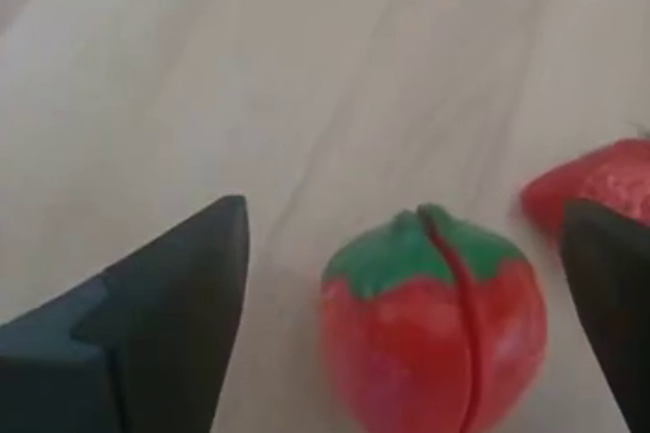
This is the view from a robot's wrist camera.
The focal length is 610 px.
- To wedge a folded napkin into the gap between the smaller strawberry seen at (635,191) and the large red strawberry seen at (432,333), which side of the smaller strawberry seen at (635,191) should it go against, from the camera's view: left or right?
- left
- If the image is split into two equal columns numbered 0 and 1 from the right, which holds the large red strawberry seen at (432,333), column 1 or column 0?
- column 0
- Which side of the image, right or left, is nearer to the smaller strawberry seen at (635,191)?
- right
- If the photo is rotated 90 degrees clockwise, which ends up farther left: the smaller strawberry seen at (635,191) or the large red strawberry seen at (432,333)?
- the large red strawberry
